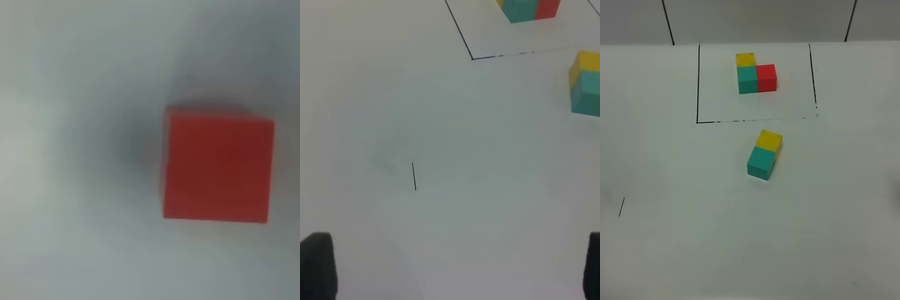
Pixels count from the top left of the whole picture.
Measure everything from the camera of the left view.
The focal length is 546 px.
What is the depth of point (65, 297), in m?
0.237
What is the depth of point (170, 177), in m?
0.200
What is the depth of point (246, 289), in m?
0.237
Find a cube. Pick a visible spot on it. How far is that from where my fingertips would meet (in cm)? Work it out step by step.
Where the fingertips would meet: pixel (161, 292), depth ≈ 12.0 cm
Cube: pixel (219, 165), depth ≈ 20.0 cm
Forward = object depth - fingertip depth = 20.0 - 12.0 = 8.0 cm
Right of the fingertips ≈ 2.4 cm
Down from the fingertips ≈ -2.5 cm
Straight-line distance = √(forward² + right² + down²) = √(8.0² + 2.4² + (-2.5)²) = 8.7 cm
